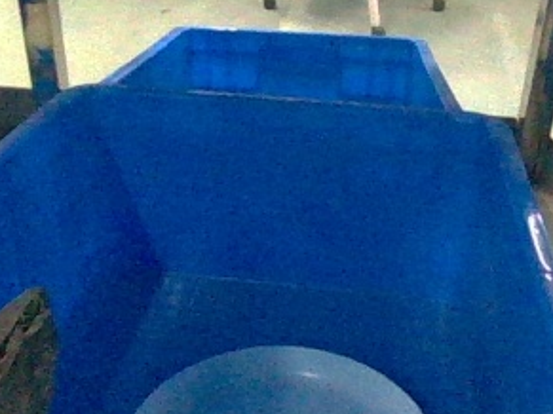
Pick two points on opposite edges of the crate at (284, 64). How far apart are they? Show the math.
True size ≈ 33.3 cm
Edges: (143, 54), (439, 75)
Apparent size = √((439 - 143)² + (75 - 54)²) = 297 px
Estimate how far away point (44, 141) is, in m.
0.53
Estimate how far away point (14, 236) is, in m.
0.48
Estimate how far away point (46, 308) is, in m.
0.10
